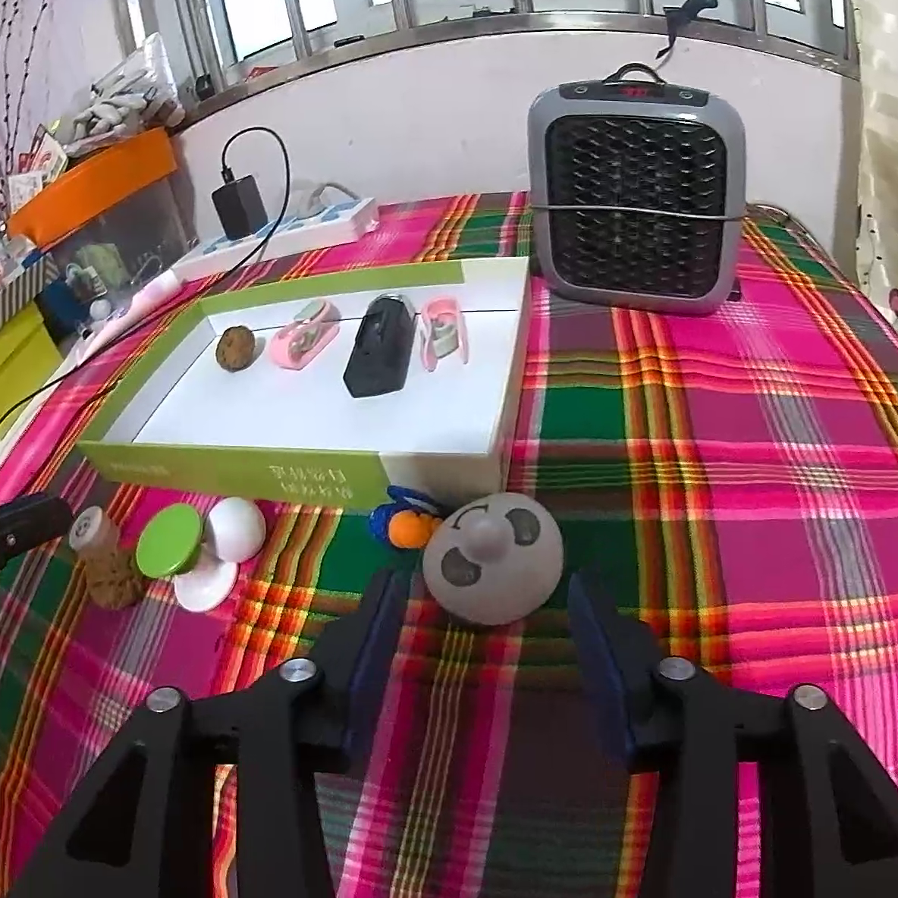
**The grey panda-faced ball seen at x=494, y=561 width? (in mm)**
44 mm

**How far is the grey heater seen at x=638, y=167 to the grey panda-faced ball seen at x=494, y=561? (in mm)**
195 mm

